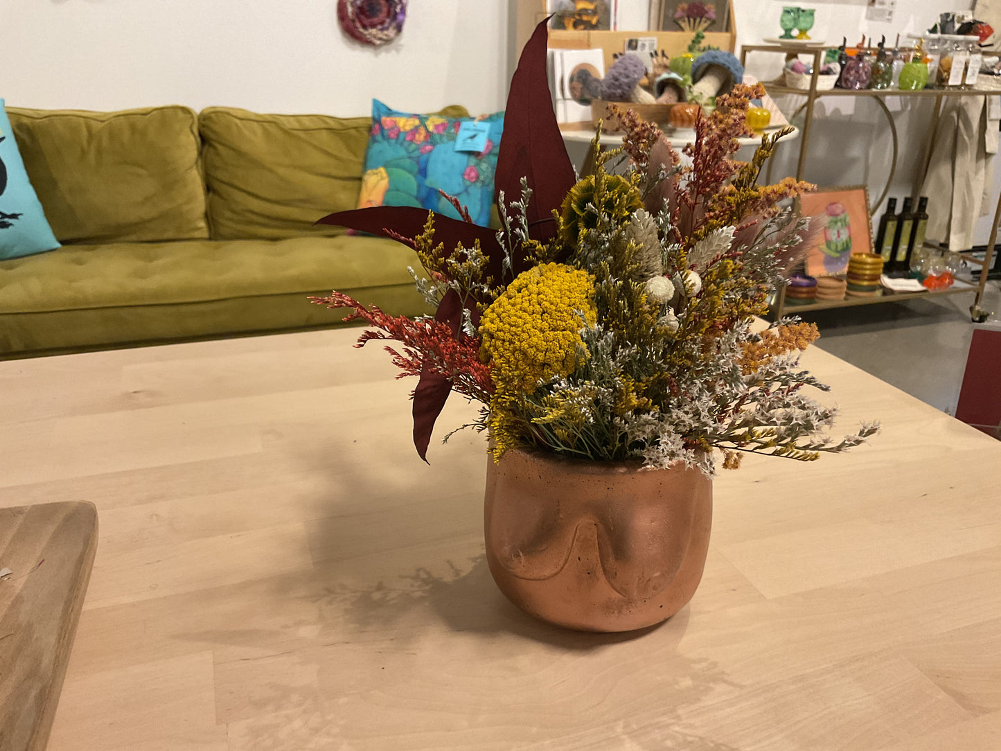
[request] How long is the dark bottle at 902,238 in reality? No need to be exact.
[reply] 1ft.
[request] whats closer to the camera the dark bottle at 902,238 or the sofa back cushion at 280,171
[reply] The sofa back cushion.
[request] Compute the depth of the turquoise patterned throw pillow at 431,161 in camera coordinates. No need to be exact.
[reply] 11ft.
